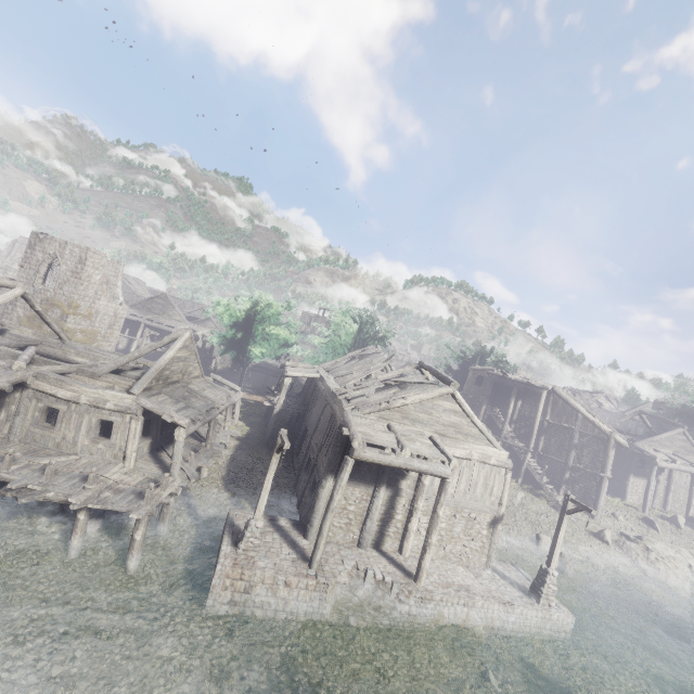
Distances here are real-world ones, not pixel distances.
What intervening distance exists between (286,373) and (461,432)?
12435 millimetres

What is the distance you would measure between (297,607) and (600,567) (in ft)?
66.3

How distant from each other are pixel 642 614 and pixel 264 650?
2020 centimetres

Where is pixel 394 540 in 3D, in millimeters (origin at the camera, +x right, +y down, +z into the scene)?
(2271, 9317, 16703)

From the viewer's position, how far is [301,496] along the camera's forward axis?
17.9 m

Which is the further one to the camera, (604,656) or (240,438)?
(240,438)

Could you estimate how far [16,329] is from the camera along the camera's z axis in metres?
23.5

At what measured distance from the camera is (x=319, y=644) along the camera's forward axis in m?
11.9

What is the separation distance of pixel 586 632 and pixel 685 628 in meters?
7.34

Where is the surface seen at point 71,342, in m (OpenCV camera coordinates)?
(-18.68, -0.33, 23.48)

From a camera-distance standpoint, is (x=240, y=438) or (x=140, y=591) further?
(x=240, y=438)

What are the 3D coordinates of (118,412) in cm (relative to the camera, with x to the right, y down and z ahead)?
(-1004, 289, 1527)

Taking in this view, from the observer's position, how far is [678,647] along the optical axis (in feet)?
54.4

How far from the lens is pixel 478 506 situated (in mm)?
17703

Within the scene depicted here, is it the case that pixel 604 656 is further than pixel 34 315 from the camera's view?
No

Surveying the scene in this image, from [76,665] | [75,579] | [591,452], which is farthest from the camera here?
[591,452]

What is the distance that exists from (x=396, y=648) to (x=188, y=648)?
7.09 m

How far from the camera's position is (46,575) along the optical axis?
11.8 m

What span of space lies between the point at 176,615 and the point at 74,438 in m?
8.67

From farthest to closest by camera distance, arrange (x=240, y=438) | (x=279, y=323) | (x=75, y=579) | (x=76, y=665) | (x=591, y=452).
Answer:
1. (x=279, y=323)
2. (x=591, y=452)
3. (x=240, y=438)
4. (x=75, y=579)
5. (x=76, y=665)

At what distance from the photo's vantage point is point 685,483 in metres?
34.1

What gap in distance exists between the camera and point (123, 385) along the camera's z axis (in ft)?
57.9

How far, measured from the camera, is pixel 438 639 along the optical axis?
44.1 feet
